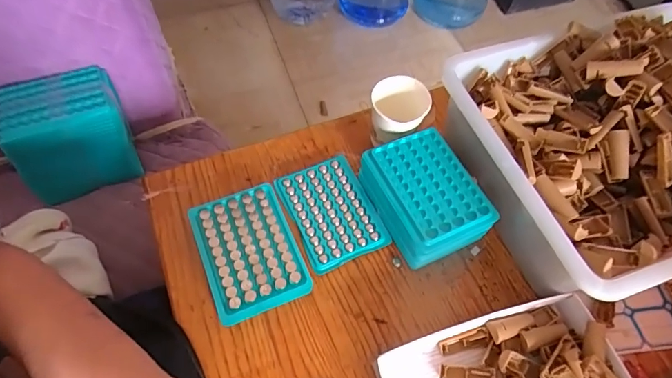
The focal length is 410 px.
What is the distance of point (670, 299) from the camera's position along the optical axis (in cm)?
45.3

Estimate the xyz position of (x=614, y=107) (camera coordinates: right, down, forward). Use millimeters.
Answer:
(297, -87, 441)

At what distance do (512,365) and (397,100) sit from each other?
1.040 feet

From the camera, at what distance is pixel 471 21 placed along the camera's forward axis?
1.501 metres

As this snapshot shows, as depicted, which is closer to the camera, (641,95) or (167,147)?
(641,95)

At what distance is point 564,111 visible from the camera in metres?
0.465

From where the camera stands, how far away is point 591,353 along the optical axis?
381 millimetres

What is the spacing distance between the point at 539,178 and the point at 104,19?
53.2 centimetres

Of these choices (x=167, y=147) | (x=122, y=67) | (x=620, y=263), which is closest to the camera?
(x=620, y=263)

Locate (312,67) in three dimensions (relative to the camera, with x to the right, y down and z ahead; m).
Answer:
(-0.082, -0.418, 1.420)

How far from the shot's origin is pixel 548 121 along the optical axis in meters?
0.466

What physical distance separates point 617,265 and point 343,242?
0.259m

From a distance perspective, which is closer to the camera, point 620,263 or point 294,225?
point 620,263

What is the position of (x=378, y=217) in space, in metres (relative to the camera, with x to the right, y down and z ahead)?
(0.049, 0.033, 0.476)

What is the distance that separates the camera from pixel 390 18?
4.818 feet

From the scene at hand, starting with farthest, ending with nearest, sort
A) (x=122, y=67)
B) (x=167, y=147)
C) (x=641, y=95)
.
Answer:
(x=167, y=147)
(x=122, y=67)
(x=641, y=95)

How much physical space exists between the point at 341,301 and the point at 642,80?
0.384 meters

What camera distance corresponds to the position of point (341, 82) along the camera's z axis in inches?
57.04

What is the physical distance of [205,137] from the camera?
664 millimetres

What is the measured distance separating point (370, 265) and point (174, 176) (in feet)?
0.836

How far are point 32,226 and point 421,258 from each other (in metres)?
0.432

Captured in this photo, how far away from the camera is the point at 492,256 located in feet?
1.534

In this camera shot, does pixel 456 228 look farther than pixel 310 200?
No
